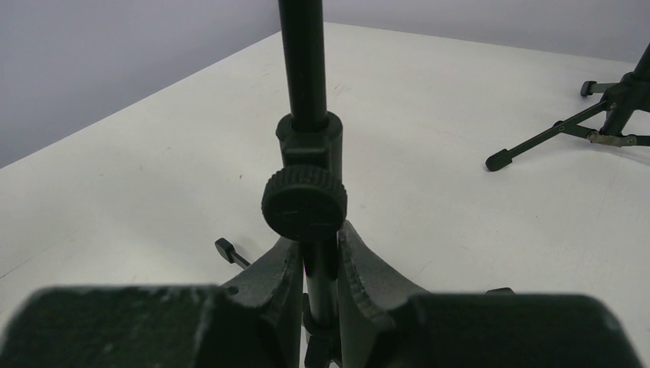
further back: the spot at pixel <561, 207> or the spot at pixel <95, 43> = The spot at pixel <95, 43>.
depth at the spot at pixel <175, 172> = 36 centimeters.
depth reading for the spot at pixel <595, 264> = 23 centimeters.
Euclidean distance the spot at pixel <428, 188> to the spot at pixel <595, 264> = 13 centimeters.
